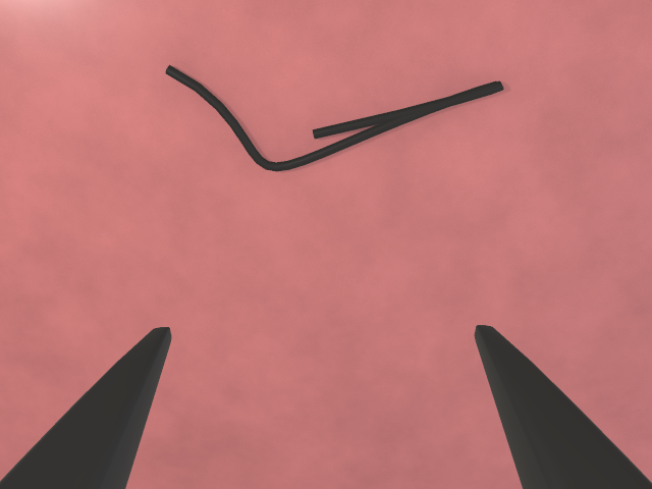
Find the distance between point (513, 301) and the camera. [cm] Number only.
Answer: 39.4
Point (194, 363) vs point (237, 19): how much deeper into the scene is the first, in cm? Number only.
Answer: 9.9
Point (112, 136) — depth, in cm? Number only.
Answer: 36.1
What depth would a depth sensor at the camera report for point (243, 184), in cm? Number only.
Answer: 37.0
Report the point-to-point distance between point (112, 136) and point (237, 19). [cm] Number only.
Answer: 12.1
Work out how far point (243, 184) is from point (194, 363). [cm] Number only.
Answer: 16.4
